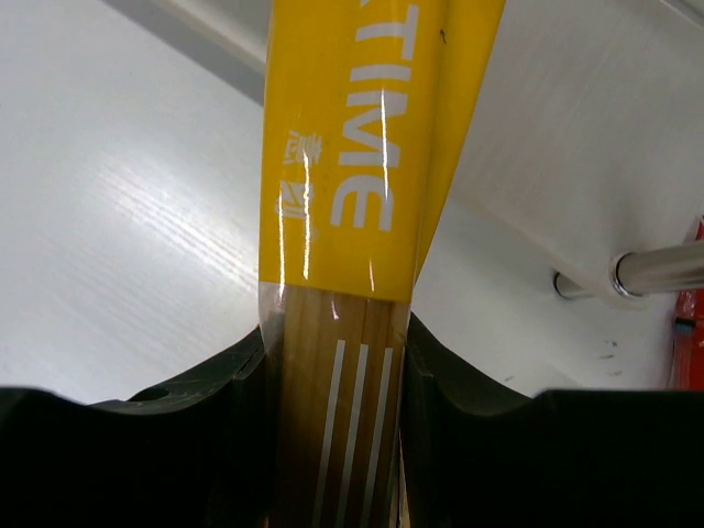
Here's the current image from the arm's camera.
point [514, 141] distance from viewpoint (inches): 10.4
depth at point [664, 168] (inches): 10.8
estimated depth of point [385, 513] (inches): 4.0
